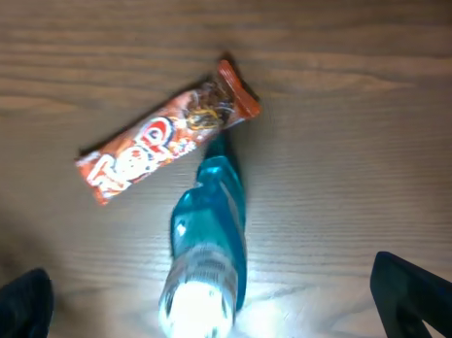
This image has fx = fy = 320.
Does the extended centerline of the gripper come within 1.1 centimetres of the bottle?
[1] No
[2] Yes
[1]
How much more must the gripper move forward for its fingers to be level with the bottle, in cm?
2.0 centimetres
